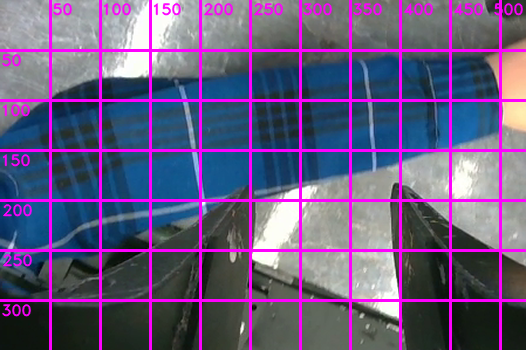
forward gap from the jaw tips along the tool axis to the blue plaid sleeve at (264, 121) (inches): 5.0
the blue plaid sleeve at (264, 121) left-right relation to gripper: left
